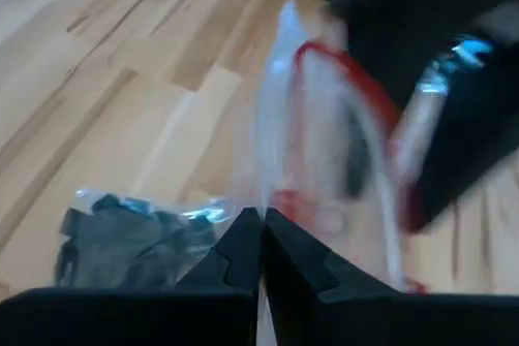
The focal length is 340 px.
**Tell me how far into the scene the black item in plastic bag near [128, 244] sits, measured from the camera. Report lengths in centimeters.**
As far as I can tell, the black item in plastic bag near [128, 244] is 24.2 cm from the camera.

